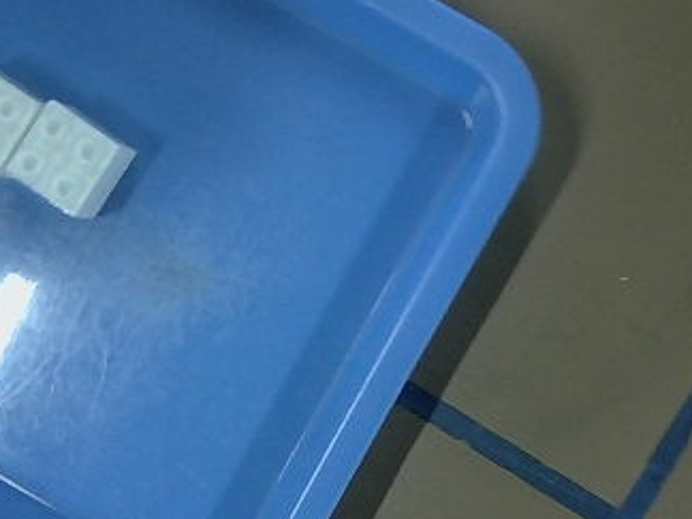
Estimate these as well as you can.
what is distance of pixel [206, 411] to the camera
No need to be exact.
~40 cm.
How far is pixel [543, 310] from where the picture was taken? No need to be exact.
~38 cm.
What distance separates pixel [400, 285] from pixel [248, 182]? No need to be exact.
~7 cm.
